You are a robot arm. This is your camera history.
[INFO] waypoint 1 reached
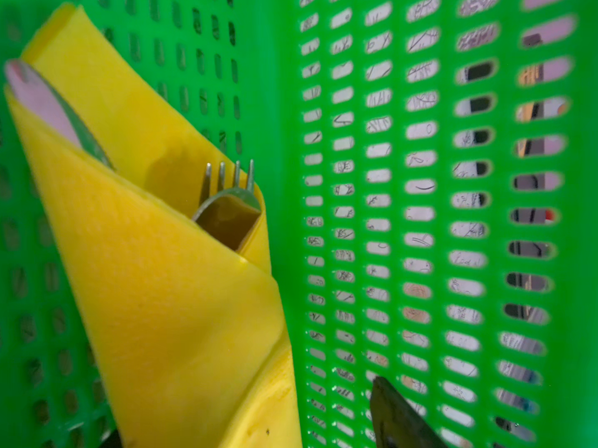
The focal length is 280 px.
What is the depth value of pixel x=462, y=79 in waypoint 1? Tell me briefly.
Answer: Around 8 centimetres.
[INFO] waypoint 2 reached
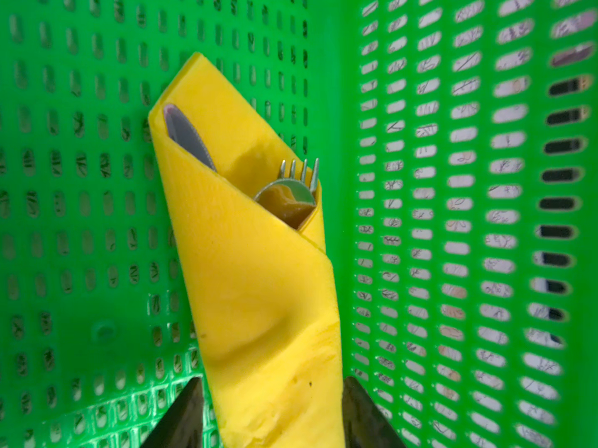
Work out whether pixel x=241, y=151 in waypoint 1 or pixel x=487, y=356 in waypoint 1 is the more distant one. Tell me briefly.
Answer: Farther: pixel x=241, y=151 in waypoint 1
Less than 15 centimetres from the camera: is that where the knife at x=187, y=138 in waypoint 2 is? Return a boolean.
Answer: true
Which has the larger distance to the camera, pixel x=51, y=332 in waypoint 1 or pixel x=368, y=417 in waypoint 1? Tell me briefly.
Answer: Pixel x=368, y=417 in waypoint 1, I'd say.
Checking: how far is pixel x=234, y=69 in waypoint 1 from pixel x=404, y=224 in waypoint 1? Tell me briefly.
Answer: ~8 centimetres
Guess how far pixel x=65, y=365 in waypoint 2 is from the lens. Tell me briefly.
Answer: It's 9 centimetres away.
